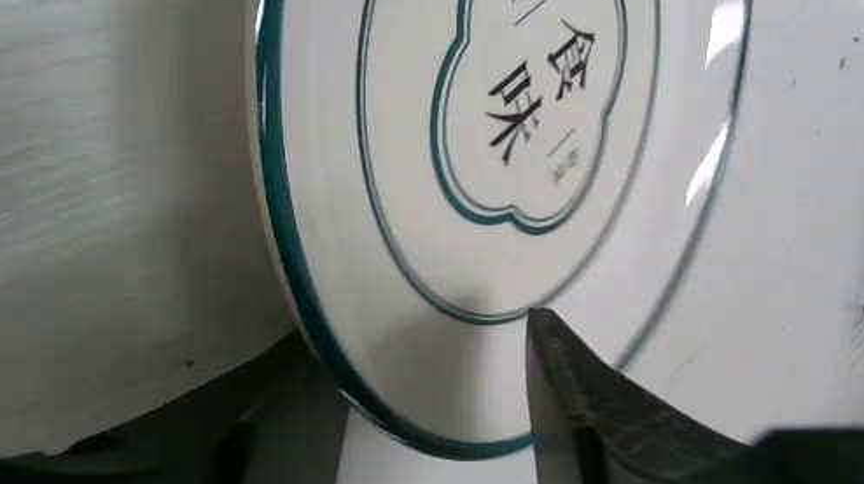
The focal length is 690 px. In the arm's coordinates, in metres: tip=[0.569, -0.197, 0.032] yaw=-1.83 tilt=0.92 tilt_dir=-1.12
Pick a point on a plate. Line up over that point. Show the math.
Plate: at (509, 81)
Spot straight below the gripper: (428, 317)
Offset right in the picture: about 0.027 m
Offset up in the picture: about 0.049 m
Picture right, in the arm's axes = (cos(yaw), sin(yaw)) = (cos(-1.83), sin(-1.83)) = (-0.256, -0.967)
Picture up, in the arm's axes = (-sin(yaw), cos(yaw)) = (0.967, -0.256)
Move = offset right * picture right + offset up * picture up = 0.027 * (-0.256, -0.967) + 0.049 * (0.967, -0.256) = (0.040, -0.039) m
New position = tip + move = (0.569, -0.197) + (0.040, -0.039) = (0.609, -0.236) m
Length of the move = sqrt(0.040^2 + (-0.039)^2) = 0.056 m
Lined up already (within 0.02 m)? 0.056 >= 0.02, so no
